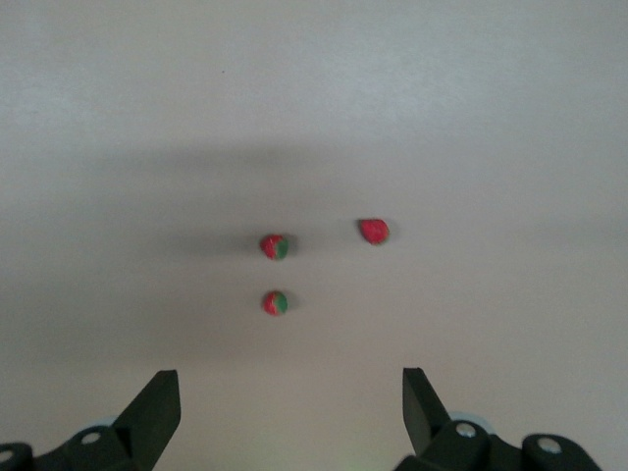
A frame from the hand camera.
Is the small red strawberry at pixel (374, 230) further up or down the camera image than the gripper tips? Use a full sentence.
The small red strawberry at pixel (374, 230) is further up in the camera image.
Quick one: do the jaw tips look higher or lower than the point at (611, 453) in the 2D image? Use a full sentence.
In the 2D image, the jaw tips appear higher than the point at (611, 453).
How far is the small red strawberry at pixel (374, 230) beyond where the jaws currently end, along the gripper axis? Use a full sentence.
The approach depth from the fingertips to the small red strawberry at pixel (374, 230) is about 30.6 cm.
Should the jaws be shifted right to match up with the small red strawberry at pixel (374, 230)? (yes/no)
Yes.
